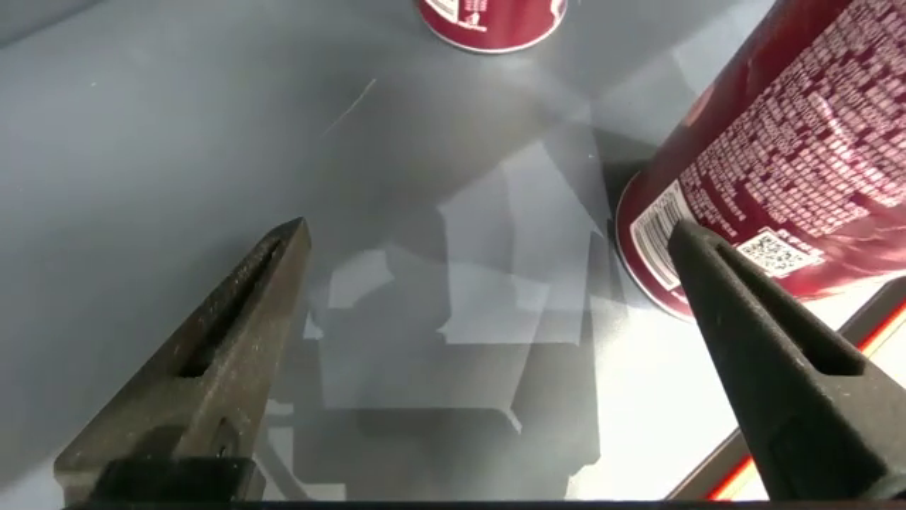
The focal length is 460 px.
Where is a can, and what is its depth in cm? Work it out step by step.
Pixel: (483, 26)
Edges: (429, 26), (557, 26)
Size in pixels = 557 - 429 = 128 px
Real size ≈ 5.1 cm
Depth = focal length * real size / size in pixels = 460 * 5.1 / 128 = 18.3 cm
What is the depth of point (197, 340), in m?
0.085
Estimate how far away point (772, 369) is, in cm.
8.3
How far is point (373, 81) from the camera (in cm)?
17.4
